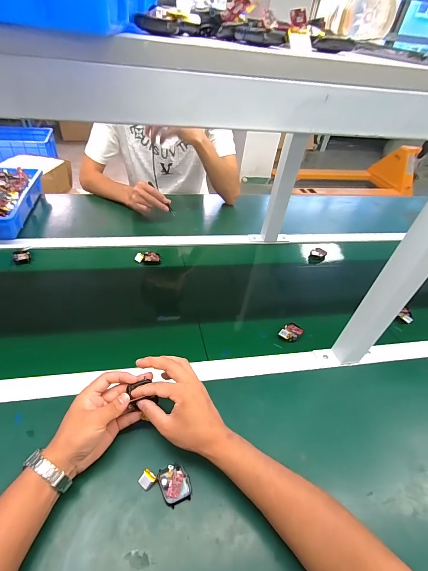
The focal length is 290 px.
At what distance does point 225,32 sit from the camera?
12.82 inches

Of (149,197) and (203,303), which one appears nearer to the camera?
(149,197)

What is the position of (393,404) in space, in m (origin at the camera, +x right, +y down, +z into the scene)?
(0.296, 0.202, 0.481)

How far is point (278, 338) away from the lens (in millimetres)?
585

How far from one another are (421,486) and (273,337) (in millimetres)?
314

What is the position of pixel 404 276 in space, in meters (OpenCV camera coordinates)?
(0.263, -0.007, 0.429)

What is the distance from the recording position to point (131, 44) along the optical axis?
246 mm

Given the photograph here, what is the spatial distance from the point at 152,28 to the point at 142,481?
476 millimetres

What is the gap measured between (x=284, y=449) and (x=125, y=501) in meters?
0.24

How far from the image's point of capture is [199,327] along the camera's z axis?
0.59 m

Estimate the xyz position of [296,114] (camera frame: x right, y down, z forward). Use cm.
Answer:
(7.5, -15.6, 30.5)

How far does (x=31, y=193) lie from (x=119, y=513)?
2.813 feet

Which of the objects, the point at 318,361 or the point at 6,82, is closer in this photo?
the point at 6,82

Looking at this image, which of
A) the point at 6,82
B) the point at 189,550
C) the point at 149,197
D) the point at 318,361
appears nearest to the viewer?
the point at 6,82

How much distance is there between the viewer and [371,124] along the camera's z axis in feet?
1.08

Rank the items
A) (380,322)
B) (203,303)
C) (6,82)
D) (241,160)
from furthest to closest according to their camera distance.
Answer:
(241,160), (203,303), (380,322), (6,82)

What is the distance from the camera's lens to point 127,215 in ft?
3.09

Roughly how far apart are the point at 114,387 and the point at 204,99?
0.34 meters

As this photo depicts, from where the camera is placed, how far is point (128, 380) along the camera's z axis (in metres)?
0.37

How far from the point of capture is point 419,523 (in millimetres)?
358

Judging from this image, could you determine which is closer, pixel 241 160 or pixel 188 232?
pixel 188 232

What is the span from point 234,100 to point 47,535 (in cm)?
49.3

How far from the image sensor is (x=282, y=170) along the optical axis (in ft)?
2.48
